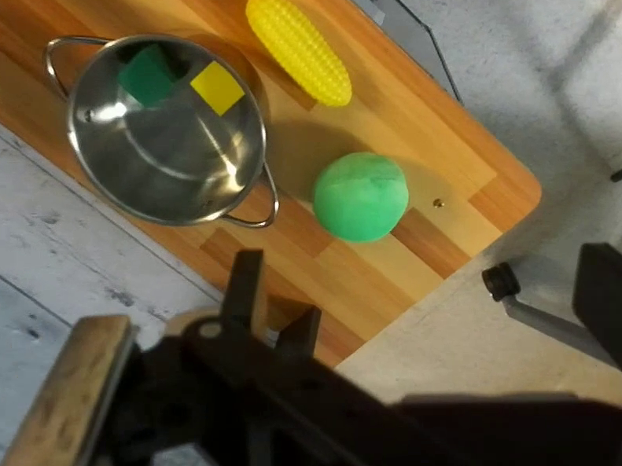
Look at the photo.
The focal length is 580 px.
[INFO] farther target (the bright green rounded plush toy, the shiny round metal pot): shiny round metal pot
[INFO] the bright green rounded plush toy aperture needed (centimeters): 6.4
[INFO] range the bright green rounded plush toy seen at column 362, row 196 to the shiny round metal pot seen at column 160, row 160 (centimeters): 16.4
